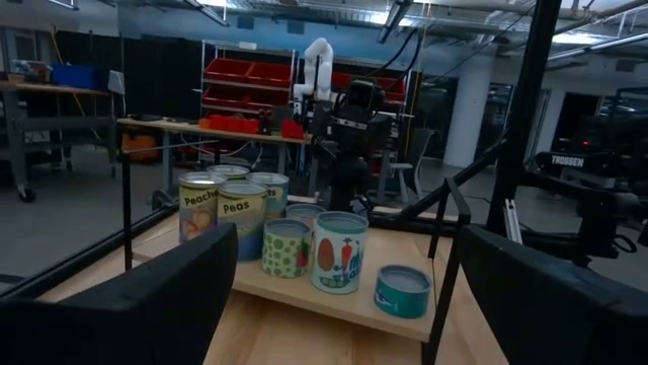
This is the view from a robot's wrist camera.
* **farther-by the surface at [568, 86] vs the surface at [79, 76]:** 1.5 m.
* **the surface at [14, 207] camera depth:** 2.6 m.
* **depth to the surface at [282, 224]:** 0.5 m.
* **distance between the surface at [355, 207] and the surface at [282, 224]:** 0.3 m.
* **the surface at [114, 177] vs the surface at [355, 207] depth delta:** 2.8 m.
